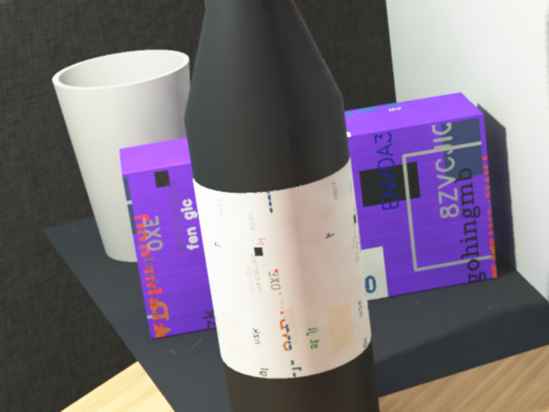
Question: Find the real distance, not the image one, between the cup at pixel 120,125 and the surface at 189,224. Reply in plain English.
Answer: The distance of the cup at pixel 120,125 from the surface at 189,224 is about 0.101 m.

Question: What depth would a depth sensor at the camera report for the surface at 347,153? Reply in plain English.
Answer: The distance between the lens and the surface at 347,153 is 0.521 m.

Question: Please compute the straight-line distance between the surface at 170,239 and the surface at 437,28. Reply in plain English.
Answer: The actual distance between the surface at 170,239 and the surface at 437,28 is close to 0.196 m.

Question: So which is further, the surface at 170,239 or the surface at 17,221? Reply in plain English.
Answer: Of the two, the surface at 170,239 and the surface at 17,221, the farther is the surface at 17,221.

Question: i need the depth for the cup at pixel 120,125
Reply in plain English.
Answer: Seen from the camera, the cup at pixel 120,125 lies at a depth of 0.730 m.

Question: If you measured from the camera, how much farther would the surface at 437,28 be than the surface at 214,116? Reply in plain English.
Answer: Relative to the camera, the surface at 437,28 is deeper than the surface at 214,116 by 0.243 m.

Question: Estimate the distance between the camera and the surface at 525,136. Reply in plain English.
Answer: The depth of the surface at 525,136 is 0.640 m.

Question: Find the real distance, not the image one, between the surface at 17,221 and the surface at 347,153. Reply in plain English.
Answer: The distance separating the surface at 17,221 and the surface at 347,153 is roughly 0.507 m.

